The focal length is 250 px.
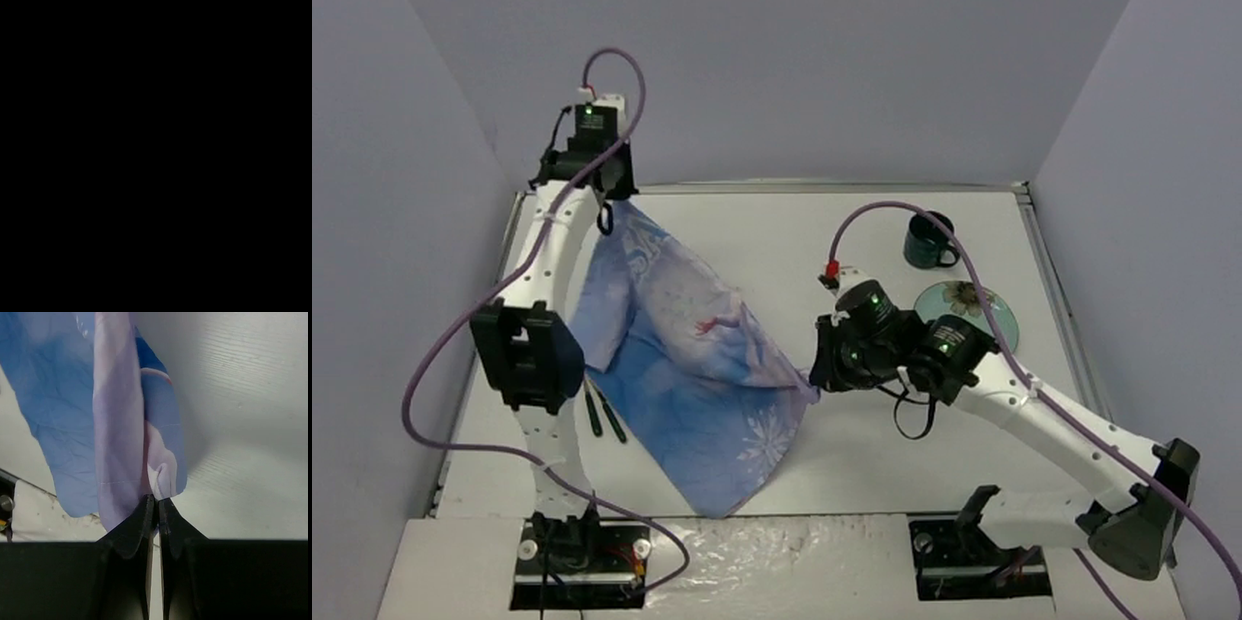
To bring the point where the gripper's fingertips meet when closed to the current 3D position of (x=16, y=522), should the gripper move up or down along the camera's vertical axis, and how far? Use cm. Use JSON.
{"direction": "down", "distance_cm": 7.9}

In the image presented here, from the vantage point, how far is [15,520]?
0.442m

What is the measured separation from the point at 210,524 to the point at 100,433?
22.6 centimetres

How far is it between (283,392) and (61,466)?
0.983ft

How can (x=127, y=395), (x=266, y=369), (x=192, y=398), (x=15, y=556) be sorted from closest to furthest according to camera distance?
1. (x=15, y=556)
2. (x=127, y=395)
3. (x=266, y=369)
4. (x=192, y=398)

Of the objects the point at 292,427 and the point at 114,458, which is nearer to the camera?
the point at 114,458

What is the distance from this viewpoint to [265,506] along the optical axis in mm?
293

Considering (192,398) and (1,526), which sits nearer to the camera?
(192,398)

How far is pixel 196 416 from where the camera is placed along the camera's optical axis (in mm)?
292

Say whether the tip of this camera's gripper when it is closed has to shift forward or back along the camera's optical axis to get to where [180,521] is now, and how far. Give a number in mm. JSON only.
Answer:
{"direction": "back", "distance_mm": 50}

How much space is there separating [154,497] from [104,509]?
3.2 centimetres

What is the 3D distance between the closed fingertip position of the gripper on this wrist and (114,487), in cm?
2.6

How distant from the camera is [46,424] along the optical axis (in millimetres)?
361

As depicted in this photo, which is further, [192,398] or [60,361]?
[60,361]

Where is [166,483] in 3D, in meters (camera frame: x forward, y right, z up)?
(0.144, 0.007, -0.010)

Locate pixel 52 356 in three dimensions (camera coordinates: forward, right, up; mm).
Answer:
(337, -136, 148)

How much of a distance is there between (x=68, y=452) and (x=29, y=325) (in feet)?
0.582

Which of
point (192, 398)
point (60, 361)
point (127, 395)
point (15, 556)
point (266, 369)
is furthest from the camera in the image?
point (60, 361)

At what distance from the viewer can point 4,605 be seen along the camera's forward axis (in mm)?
30

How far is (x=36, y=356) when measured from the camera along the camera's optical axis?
1.131ft

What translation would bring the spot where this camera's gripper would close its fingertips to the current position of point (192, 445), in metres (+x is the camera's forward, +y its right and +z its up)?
(0.154, 0.044, 0.044)

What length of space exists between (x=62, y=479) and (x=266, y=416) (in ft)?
0.934

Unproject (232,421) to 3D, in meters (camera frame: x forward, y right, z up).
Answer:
(0.281, 0.088, 0.049)

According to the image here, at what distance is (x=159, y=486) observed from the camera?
0.473ft

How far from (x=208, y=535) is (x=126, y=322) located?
0.269m

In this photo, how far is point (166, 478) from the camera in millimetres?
145

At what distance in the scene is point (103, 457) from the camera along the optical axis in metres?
0.145
